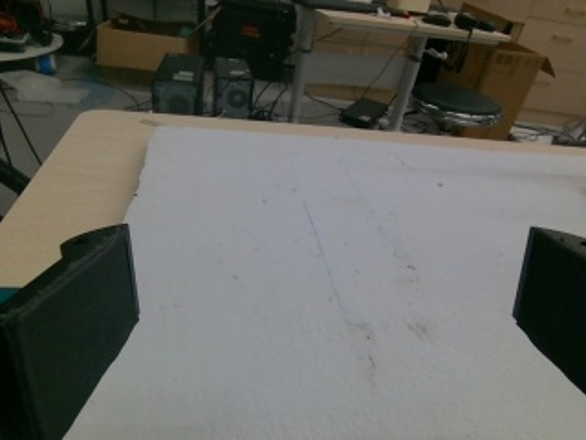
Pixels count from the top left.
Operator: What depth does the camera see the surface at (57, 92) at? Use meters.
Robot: 2.10
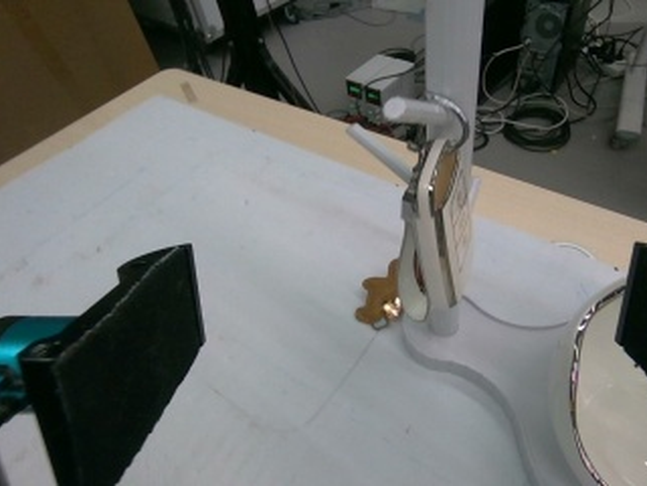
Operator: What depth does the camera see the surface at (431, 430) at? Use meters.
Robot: 0.27
